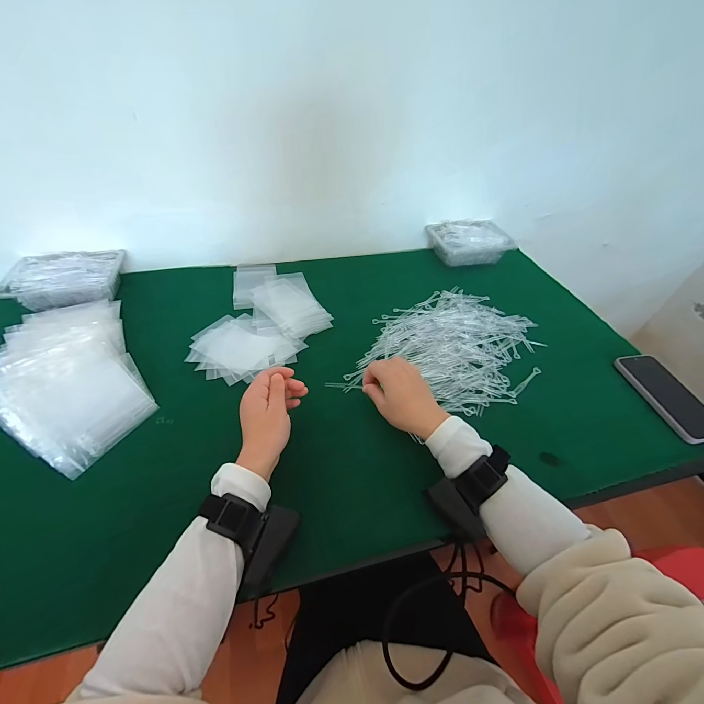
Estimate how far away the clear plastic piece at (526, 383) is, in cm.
53.7
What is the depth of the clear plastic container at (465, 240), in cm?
76.9
